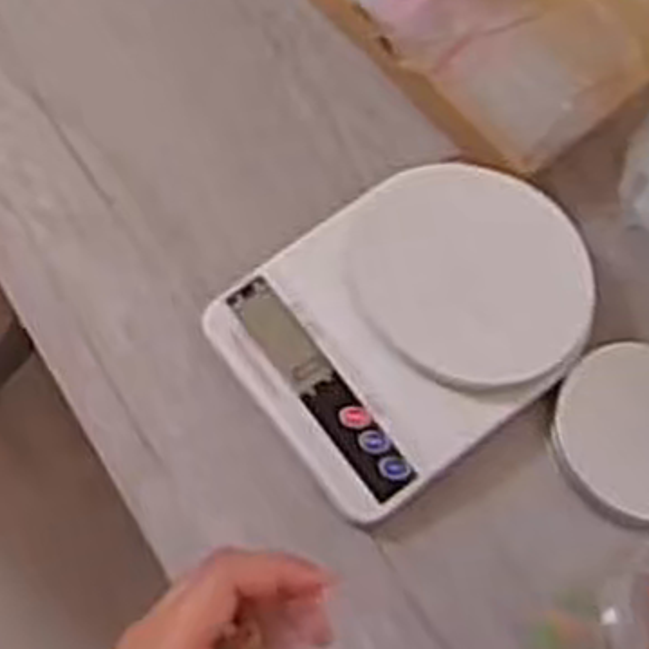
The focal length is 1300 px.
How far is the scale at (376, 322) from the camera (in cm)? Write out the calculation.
Edges: (275, 430), (561, 209)
Real span ≈ 17.9 cm
Span in pixels = √((561 - 275)² + (430 - 209)²) = 361 px
Distance = focal length · real span / span in pixels = 1300 · 17.9 / 361 = 64.5 cm
